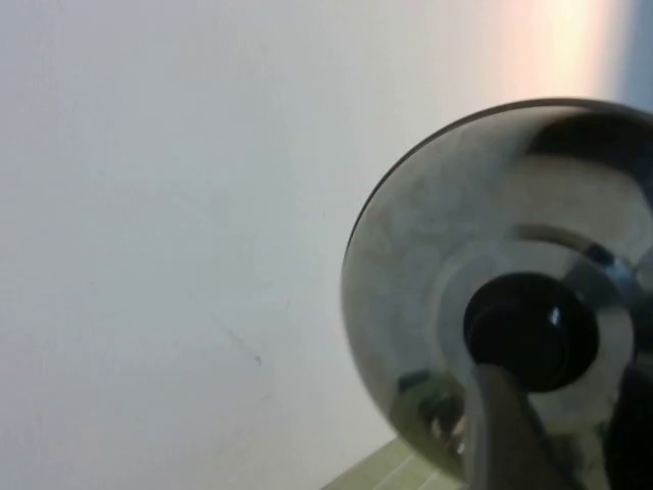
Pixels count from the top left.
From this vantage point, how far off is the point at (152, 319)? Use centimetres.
47 cm
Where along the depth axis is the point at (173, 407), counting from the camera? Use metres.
0.51 m
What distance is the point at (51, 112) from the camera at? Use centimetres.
36 cm
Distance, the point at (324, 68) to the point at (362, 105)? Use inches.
2 in
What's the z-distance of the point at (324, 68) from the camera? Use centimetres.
50 cm
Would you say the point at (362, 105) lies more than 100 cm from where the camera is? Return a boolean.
false
